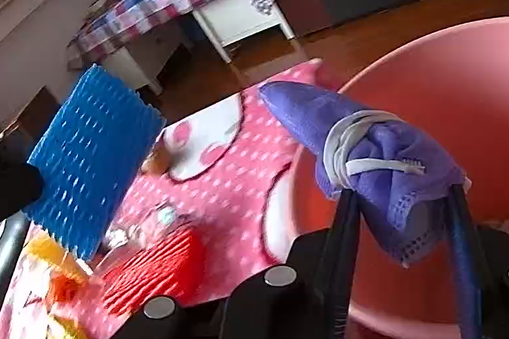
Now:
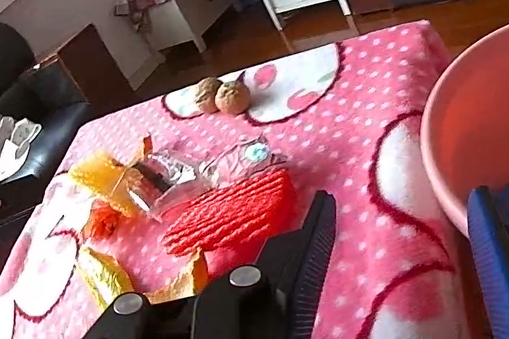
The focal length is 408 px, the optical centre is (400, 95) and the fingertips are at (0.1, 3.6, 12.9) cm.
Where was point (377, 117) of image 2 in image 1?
[268, 168]
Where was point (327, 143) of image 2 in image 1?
[230, 197]
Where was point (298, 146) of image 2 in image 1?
[207, 202]
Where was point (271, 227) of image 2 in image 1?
[179, 285]
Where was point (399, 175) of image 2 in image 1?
[280, 227]
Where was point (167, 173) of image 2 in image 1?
[105, 239]
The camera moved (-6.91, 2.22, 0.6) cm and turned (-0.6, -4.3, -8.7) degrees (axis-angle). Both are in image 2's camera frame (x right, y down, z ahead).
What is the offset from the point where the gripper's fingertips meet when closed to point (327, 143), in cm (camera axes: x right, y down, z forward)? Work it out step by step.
Match in image 1: (230, 197)
Lens distortion: too large to triangulate
Depth by eye ~ 30.6 cm
Right of the camera ~ -5.6 cm
Down from the camera ~ 3.7 cm
From the fingertips = (right, down, depth) - fingertips = (-5.6, 3.7, 30.6) - (0.1, 3.6, 12.9) = (-5.7, 0.1, 17.7) cm
If I closed now, would that point be between the fingertips? no
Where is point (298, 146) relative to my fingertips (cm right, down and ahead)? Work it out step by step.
Match in image 1: (207, 202)
Lens distortion: too large to triangulate
Depth by eye ~ 31.4 cm
Right of the camera ~ -8.1 cm
Down from the camera ~ 4.1 cm
From the fingertips = (right, down, depth) - fingertips = (-8.1, 4.1, 31.4) - (0.1, 3.6, 12.9) = (-8.2, 0.5, 18.5) cm
If I closed now, would that point be between the fingertips? no
